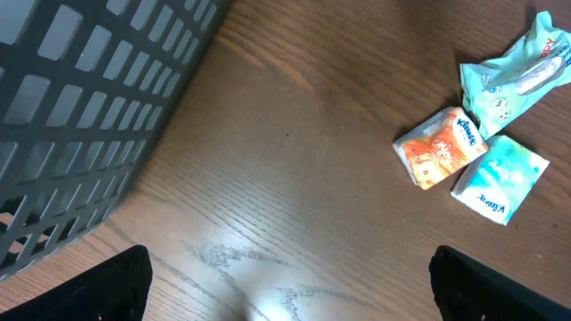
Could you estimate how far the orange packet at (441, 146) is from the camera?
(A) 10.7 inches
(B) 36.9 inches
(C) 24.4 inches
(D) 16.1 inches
A

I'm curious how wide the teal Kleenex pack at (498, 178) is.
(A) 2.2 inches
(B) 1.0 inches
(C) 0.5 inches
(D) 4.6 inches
A

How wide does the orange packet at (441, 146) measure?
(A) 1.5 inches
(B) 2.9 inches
B

